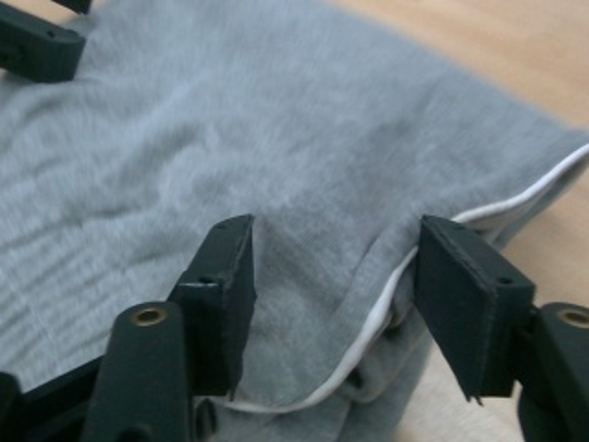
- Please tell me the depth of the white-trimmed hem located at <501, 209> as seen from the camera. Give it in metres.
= 0.116
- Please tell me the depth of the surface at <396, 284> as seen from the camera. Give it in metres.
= 0.098
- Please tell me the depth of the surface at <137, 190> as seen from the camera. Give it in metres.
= 0.162
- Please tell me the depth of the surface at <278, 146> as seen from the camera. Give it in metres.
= 0.161
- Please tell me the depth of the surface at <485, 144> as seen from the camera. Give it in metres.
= 0.136
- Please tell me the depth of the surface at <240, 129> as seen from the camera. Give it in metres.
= 0.170
